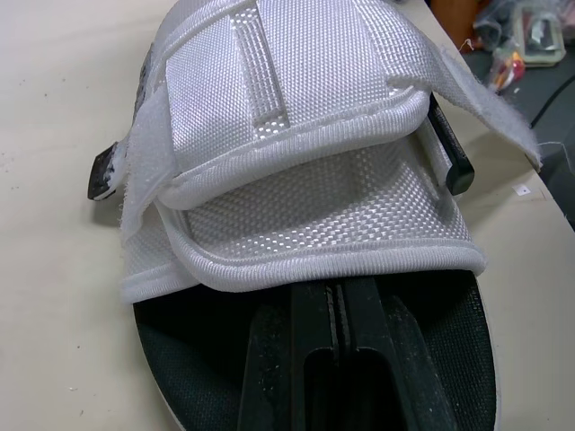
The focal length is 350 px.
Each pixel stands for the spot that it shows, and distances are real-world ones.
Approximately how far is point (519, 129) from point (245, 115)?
0.369 feet

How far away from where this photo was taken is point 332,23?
0.259ft

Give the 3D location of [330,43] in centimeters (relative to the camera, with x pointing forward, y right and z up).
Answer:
(7.7, 0.9, 3.8)

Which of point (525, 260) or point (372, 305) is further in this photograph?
point (525, 260)

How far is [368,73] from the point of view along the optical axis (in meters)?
0.074

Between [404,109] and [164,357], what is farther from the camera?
[164,357]

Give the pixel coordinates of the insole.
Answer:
(449, 358)

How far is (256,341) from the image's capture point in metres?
0.065

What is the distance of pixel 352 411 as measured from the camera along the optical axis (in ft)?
0.203

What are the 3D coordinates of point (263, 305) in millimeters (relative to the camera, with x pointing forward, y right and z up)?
(75, -5, -19)

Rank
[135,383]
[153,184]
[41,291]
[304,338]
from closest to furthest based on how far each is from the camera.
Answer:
1. [304,338]
2. [153,184]
3. [135,383]
4. [41,291]

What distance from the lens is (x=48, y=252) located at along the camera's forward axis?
143mm

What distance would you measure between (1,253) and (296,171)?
0.143 m

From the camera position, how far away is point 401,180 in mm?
83

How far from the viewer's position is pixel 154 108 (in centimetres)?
8.9

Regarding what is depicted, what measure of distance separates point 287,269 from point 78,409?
0.285ft

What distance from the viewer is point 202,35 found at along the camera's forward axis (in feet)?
0.288
